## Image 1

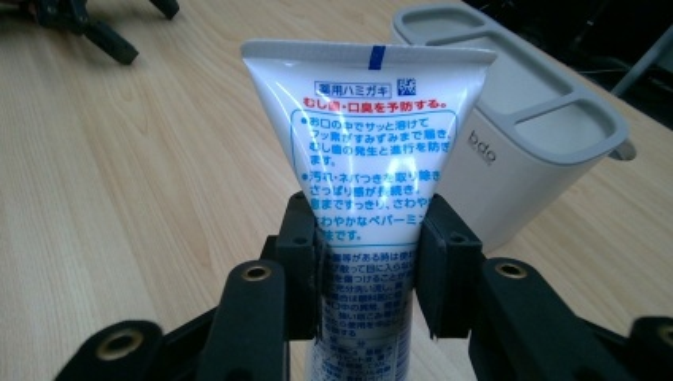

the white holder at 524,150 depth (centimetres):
16.5
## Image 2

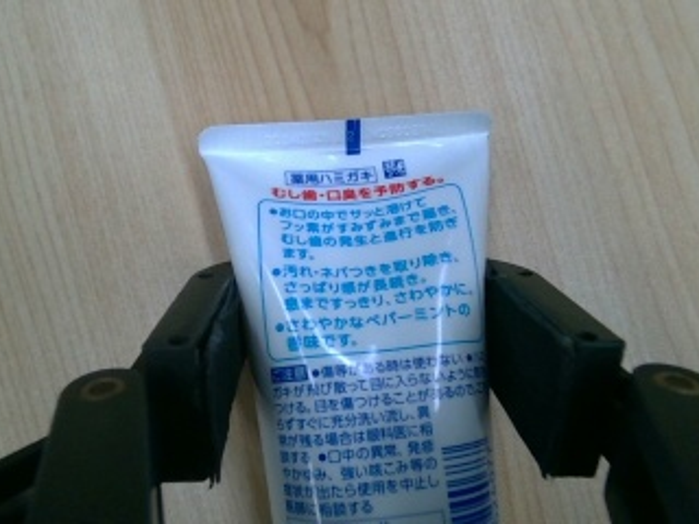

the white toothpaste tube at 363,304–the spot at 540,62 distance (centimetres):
7.8
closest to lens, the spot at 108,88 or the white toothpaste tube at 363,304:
white toothpaste tube at 363,304
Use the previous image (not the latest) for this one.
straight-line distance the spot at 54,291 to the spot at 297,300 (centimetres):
21.9
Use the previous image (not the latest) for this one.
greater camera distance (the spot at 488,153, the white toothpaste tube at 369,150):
spot at 488,153
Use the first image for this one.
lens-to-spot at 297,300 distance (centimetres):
7.4
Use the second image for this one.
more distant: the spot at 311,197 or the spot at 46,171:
spot at 46,171
